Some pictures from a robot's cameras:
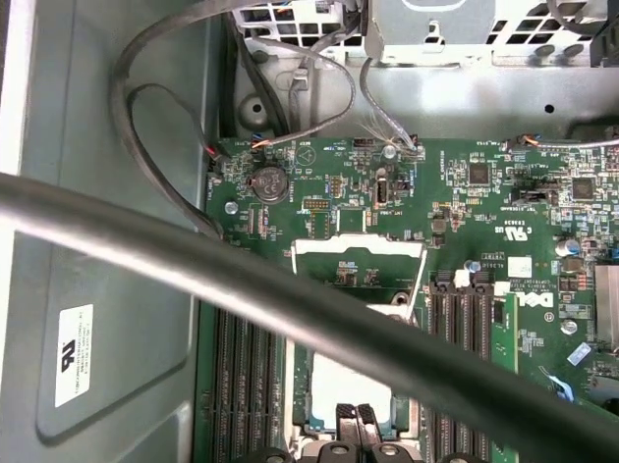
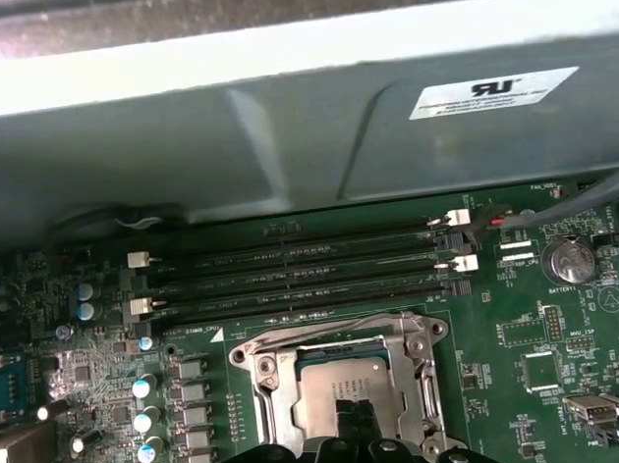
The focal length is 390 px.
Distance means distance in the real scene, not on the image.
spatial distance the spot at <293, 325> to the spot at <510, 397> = 10.7 cm.
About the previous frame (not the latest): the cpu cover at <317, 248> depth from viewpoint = 17.8 cm.
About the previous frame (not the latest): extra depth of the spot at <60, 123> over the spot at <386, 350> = 5.2 cm.
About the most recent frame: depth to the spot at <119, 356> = 18.2 cm.
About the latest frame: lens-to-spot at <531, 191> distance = 19.0 cm.
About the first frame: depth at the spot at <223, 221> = 23.8 cm.
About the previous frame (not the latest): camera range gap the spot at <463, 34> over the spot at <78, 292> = 2.7 cm.
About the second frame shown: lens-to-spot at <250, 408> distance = 17.9 cm.
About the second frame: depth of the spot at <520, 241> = 18.7 cm.
